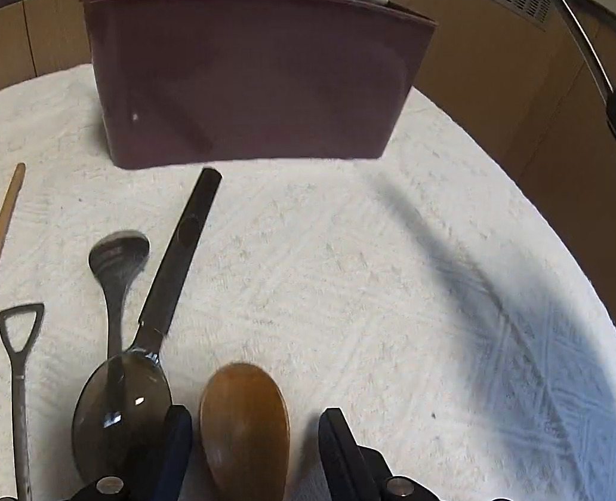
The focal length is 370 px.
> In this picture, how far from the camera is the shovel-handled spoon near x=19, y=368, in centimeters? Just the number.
11
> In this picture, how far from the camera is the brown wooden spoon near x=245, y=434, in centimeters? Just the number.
10
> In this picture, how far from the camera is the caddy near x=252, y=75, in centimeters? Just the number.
17
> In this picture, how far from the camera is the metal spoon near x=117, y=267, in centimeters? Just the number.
15
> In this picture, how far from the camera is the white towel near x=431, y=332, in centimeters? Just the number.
16
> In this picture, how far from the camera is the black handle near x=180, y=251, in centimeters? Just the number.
16
